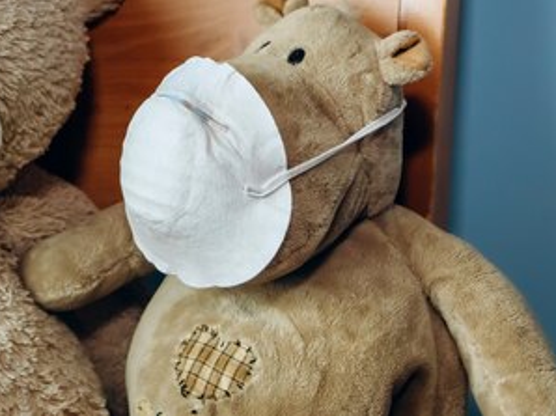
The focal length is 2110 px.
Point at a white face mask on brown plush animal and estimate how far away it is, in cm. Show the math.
Position in the image: (245, 152)
Endpoints: (137, 245), (413, 32)
Size in the image = √((413 − 137)² + (245 − 32)²) = 349 px
Real size ≈ 17.4 cm
Distance = focal length × real size / size in the image = 2110 × 17.4 / 349 = 105.2 cm
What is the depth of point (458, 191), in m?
1.31
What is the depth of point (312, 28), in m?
1.10
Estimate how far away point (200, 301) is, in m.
1.11
